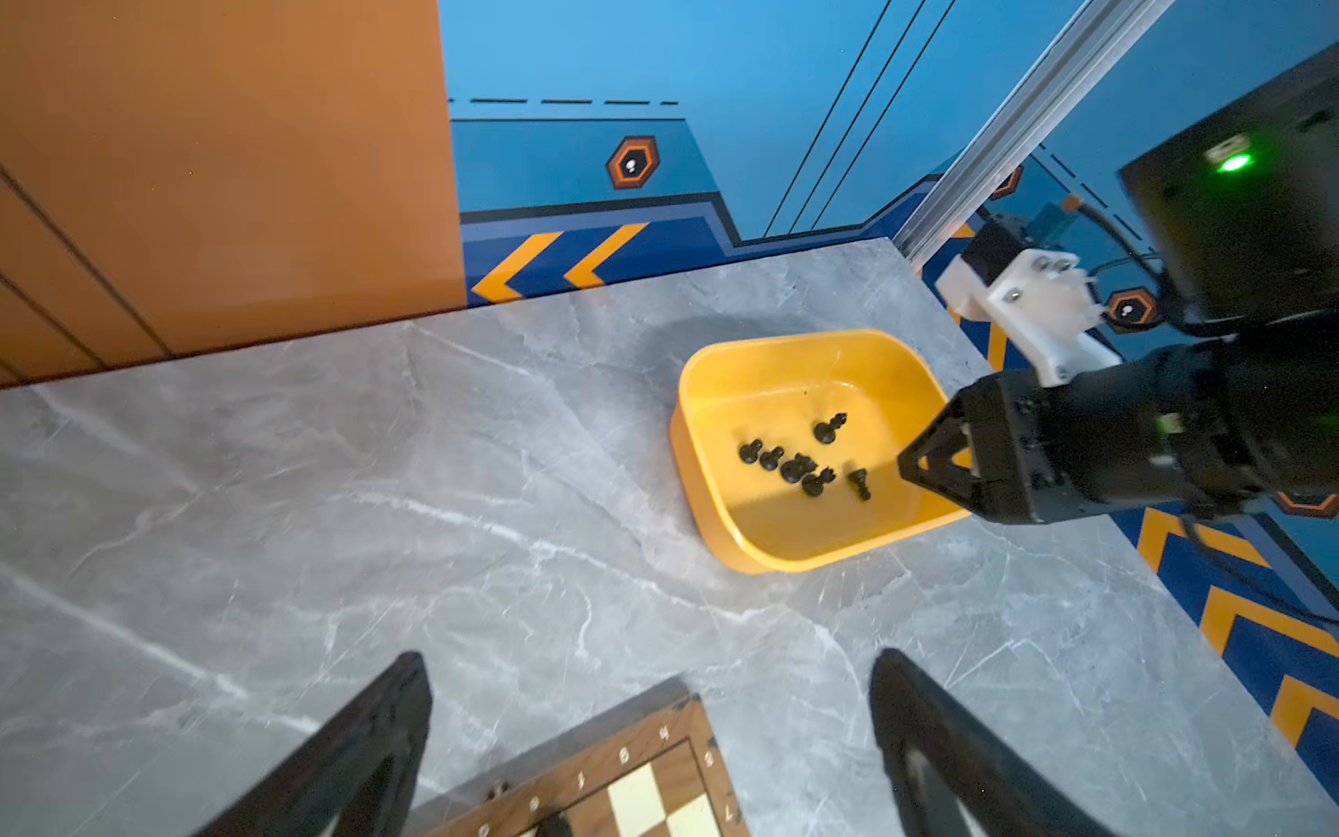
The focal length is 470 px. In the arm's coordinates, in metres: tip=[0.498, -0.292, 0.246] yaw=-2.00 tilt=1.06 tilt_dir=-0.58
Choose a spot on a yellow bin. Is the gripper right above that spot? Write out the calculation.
Yellow bin: pixel (755, 388)
Spot straight below the gripper: (546, 717)
Offset right in the image ≈ 0.155 m
Offset up in the image ≈ 0.234 m
Image right, in the arm's axes = (cos(yaw), sin(yaw)) = (cos(-2.00), sin(-2.00)) = (-0.416, -0.909)
Image up, in the arm's axes = (-sin(yaw), cos(yaw)) = (0.909, -0.416)
Move = offset right × image right + offset up × image up = 0.155 × (-0.416, -0.909) + 0.234 × (0.909, -0.416) = (0.148, -0.238) m
Target = tip + move = (0.498, -0.292) + (0.148, -0.238) = (0.646, -0.530) m
Length of the move = √(0.148² + (-0.238)²) = 0.280 m
Lined up (within 0.02 m)? 0.280 ≥ 0.02, so no
